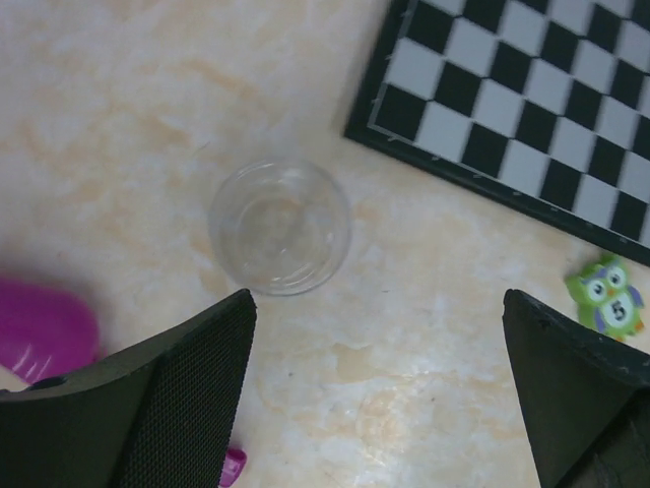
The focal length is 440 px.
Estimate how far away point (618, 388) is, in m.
0.078
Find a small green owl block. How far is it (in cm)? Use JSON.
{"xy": [609, 300], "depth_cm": 36.0}
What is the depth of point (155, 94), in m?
0.293
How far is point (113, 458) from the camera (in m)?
0.068
